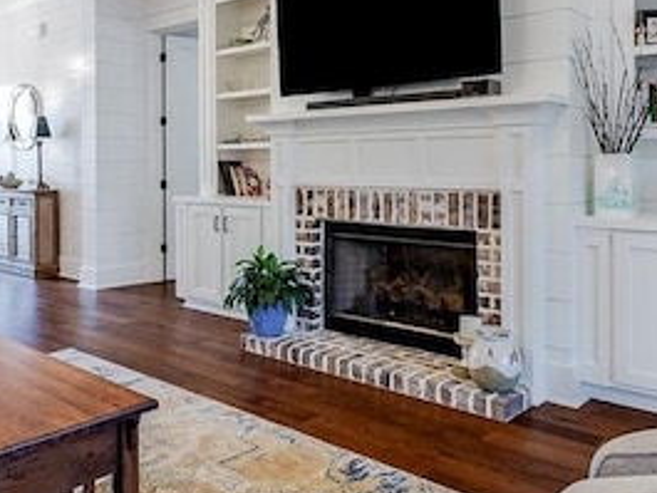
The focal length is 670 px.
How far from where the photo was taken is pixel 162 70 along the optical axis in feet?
20.0

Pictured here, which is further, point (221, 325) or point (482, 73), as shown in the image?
point (221, 325)

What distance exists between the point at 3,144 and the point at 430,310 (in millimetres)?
5344

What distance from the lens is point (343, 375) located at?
11.8ft

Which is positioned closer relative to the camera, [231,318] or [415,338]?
[415,338]

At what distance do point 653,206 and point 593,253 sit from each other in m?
0.51

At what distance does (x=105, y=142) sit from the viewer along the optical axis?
576 cm

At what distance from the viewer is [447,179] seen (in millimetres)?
3513

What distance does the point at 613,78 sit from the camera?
11.1 feet

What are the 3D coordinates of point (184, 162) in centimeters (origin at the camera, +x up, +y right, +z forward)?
(83, -142, 629)

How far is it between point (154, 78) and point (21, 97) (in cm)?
167

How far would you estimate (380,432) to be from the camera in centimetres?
292

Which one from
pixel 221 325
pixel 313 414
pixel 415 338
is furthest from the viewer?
pixel 221 325

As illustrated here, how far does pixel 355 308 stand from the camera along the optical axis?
13.6ft

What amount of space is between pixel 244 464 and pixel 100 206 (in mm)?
3842

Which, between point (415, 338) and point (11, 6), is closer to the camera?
point (415, 338)

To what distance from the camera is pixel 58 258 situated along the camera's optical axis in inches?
249

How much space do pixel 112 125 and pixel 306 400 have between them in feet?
11.9

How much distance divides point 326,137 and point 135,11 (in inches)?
118

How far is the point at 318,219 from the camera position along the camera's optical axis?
4.07 metres

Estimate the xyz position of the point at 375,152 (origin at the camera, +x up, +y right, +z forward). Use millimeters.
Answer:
(537, 235, 3761)

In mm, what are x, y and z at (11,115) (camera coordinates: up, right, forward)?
(1411, -3436, 6682)

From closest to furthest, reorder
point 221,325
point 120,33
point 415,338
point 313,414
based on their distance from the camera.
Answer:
1. point 313,414
2. point 415,338
3. point 221,325
4. point 120,33
